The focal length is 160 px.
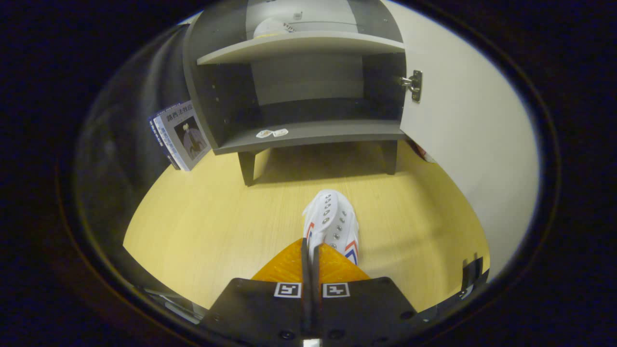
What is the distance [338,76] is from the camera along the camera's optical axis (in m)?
0.40

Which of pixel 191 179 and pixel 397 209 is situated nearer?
pixel 397 209

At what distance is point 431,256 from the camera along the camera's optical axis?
17.7 centimetres

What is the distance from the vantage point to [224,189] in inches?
12.82

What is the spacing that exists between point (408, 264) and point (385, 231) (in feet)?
0.27

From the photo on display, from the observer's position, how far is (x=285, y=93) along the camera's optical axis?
1.462 ft

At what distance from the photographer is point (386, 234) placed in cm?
22.6

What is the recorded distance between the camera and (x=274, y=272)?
8.8 centimetres

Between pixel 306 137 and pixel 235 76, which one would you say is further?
pixel 235 76

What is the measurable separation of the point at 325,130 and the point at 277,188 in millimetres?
163

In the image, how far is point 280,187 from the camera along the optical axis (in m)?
0.32

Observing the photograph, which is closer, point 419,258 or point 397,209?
point 419,258

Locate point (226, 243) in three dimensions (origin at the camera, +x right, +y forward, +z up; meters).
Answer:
(-0.153, 0.231, -0.130)

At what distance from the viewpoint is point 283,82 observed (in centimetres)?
41.4

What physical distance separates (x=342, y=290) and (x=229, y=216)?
0.906 feet

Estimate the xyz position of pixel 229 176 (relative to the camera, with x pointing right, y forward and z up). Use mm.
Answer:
(-209, 357, 9)

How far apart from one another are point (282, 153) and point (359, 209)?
0.25 meters
